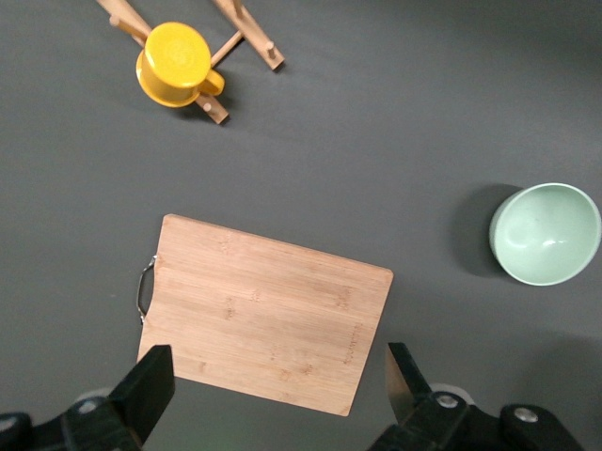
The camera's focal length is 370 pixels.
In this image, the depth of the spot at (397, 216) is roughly 20.2 inches.
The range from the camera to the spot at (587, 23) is 18.4 inches.
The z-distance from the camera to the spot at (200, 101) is 18.3 inches.
